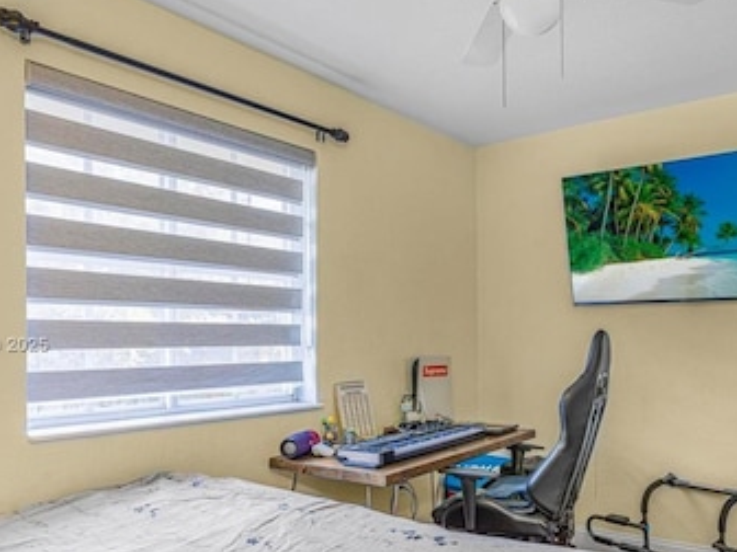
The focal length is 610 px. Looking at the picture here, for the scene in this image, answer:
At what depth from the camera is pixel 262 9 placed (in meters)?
2.50

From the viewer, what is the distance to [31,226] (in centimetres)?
214

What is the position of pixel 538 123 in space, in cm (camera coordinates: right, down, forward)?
(100, -87, 350)

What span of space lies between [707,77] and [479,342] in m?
1.94

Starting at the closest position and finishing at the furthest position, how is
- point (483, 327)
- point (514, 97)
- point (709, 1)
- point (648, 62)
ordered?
1. point (709, 1)
2. point (648, 62)
3. point (514, 97)
4. point (483, 327)

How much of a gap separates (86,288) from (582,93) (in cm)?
237

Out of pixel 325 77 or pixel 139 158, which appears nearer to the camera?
pixel 139 158

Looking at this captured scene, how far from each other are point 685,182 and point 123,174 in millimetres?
2446

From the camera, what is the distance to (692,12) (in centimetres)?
224

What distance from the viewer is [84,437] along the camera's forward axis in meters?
2.13

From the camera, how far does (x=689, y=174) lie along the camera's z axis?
282 cm

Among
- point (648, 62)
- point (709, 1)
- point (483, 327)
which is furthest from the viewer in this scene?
point (483, 327)

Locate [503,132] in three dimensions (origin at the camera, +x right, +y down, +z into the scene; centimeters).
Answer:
(84, -85, 368)

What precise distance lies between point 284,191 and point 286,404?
95cm

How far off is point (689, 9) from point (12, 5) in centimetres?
227

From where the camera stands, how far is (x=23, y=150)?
214 centimetres

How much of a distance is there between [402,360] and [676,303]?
4.91ft

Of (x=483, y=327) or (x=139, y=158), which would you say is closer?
(x=139, y=158)

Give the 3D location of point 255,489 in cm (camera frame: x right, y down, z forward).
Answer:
(-36, 71, 200)

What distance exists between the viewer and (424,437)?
8.63 feet

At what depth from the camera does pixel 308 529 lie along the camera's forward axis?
1636mm

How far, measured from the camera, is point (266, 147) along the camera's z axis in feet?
9.07

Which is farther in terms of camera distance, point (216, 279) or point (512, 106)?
point (512, 106)
